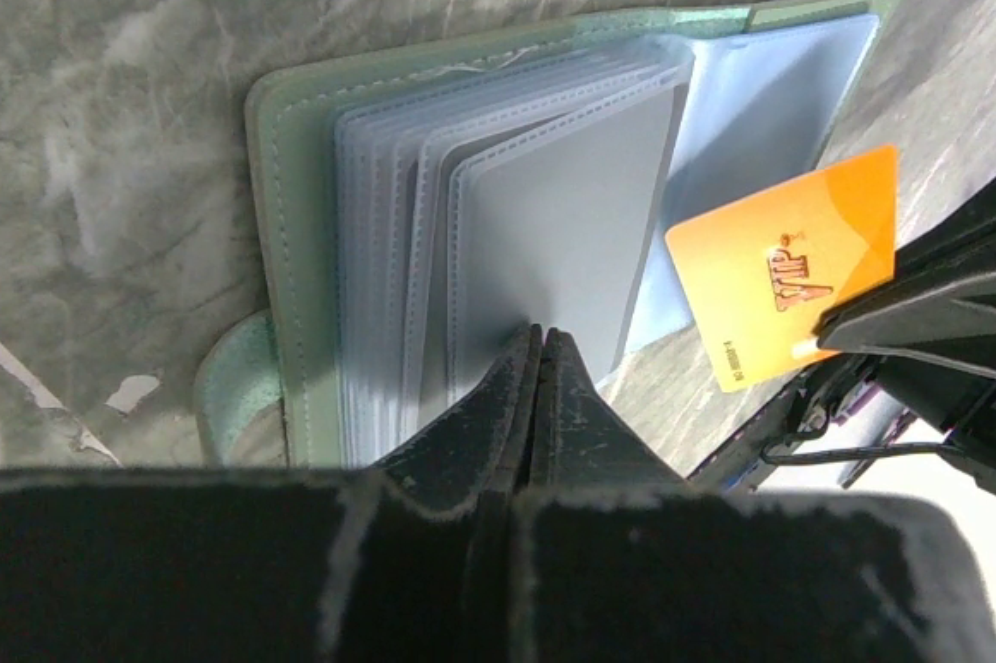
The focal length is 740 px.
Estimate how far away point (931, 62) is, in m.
0.275
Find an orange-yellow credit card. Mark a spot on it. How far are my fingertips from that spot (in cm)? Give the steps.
Where the fingertips would meet: pixel (545, 343), depth ≈ 14.9 cm
Orange-yellow credit card: pixel (787, 250), depth ≈ 18.5 cm
Forward = object depth − fingertip depth = 18.5 − 14.9 = 3.6 cm
Right of the fingertips ≈ 5.9 cm
Down from the fingertips ≈ -1.9 cm
Distance = √(forward² + right² + down²) = √(3.6² + 5.9² + (-1.9)²) = 7.2 cm
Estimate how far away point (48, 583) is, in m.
0.031
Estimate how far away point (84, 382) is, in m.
0.107
